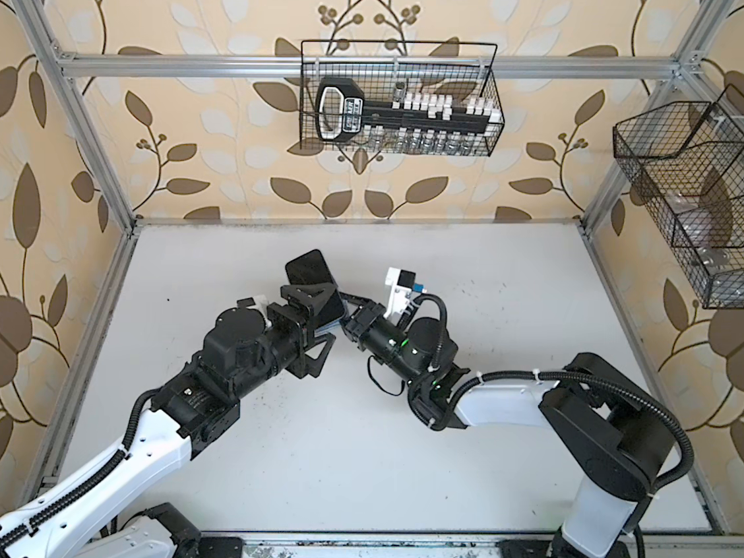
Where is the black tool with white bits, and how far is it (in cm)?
(414, 120), 83.9 cm
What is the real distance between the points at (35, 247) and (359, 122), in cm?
63.8
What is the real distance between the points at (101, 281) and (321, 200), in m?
0.570
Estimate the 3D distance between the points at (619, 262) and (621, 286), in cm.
5.8
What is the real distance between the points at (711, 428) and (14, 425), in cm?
123.9
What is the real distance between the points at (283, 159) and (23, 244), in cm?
54.8
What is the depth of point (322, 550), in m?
0.773
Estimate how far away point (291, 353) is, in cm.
65.1
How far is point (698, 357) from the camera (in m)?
0.912
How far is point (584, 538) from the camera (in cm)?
62.1
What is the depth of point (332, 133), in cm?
87.4
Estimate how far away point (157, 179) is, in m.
1.169
